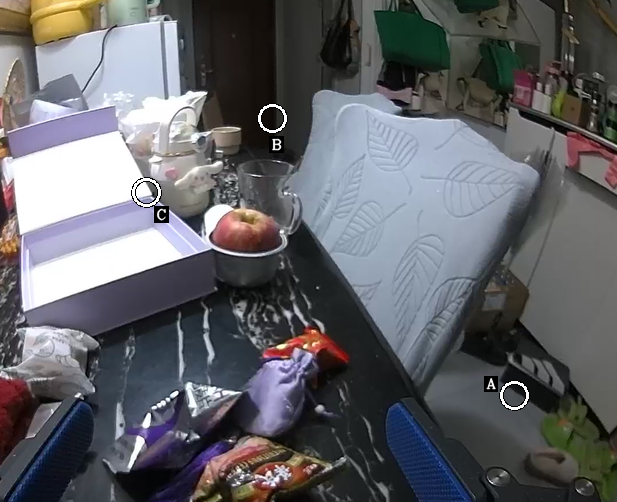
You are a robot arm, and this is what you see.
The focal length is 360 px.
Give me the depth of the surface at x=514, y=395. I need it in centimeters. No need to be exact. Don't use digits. One hundred twenty-two centimetres.
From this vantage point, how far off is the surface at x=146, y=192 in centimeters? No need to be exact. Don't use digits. Fifty-three centimetres.
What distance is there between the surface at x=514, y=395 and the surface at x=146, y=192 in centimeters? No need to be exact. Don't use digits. One hundred forty-eight centimetres.
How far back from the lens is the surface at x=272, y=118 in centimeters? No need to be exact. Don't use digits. Three hundred ninety-four centimetres.
